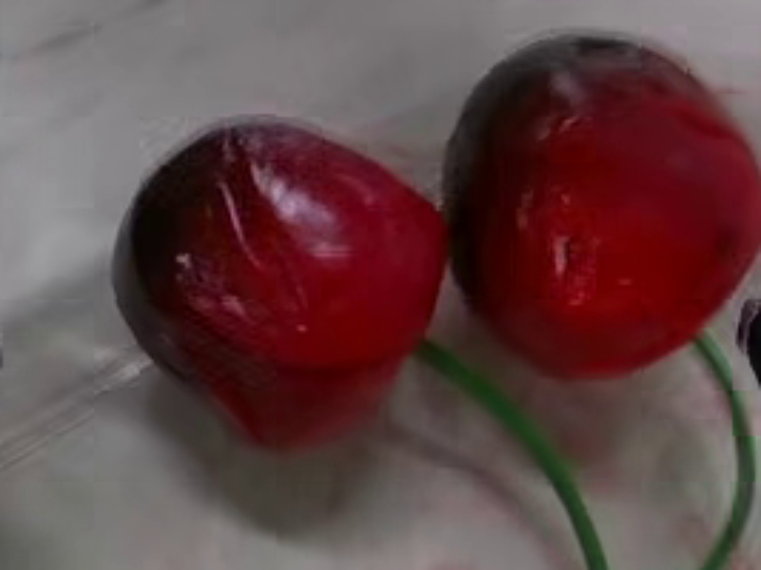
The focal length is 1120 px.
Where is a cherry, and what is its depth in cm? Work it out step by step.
Location: (602, 189)
Endpoints: (477, 86), (709, 318)
Size in pixels = sqrt((709 - 477)^2 + (318 - 86)^2) = 328 px
True size ≈ 3.1 cm
Depth = focal length * true size / size in pixels = 1120 * 3.1 / 328 = 10.6 cm
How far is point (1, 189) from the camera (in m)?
0.13
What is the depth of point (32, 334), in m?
0.13
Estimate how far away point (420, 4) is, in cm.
13.7
